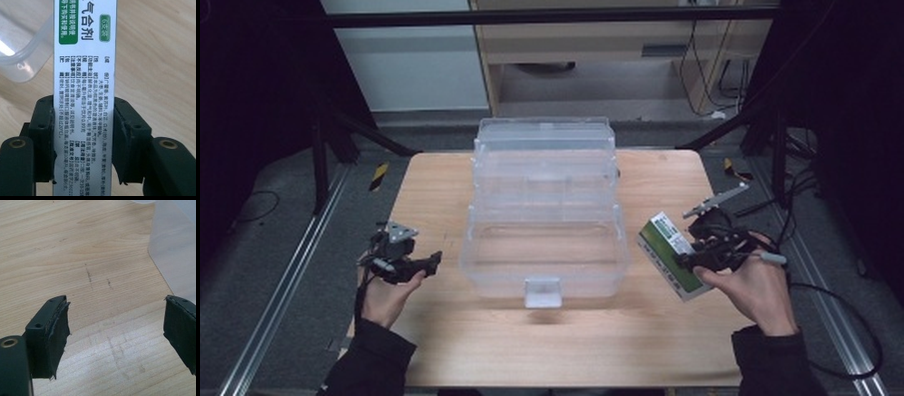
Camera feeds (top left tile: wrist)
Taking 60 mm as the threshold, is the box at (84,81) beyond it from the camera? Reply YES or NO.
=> YES
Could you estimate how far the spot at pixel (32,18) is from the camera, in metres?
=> 0.296 m
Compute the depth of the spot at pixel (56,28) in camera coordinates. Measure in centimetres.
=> 8.9 cm
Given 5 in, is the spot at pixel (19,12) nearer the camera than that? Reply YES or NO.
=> NO
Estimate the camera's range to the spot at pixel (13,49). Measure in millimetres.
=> 280 mm
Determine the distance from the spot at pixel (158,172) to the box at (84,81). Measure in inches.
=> 1.9 in
